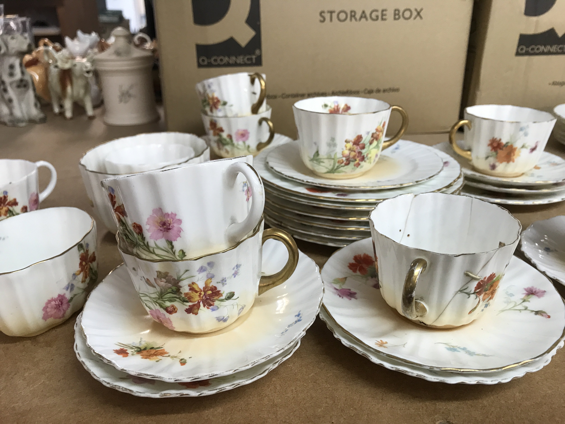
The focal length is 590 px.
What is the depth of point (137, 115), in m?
0.78
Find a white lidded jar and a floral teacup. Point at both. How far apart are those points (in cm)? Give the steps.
White lidded jar: pixel (126, 82), depth ≈ 75.4 cm
Floral teacup: pixel (208, 283), depth ≈ 35.5 cm
Gap across the image ≈ 25.9 cm
Depth gap = 75.4 - 35.5 = 39.9 cm
Total distance = sqrt(gap across the image^2 + depth gap^2) = sqrt(25.9^2 + 39.9^2) = 47.6 cm
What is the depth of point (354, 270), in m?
0.42
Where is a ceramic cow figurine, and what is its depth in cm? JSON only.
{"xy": [70, 82], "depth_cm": 80.2}
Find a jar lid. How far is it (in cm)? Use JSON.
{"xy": [122, 51], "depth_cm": 73.8}
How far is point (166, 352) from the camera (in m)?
0.36
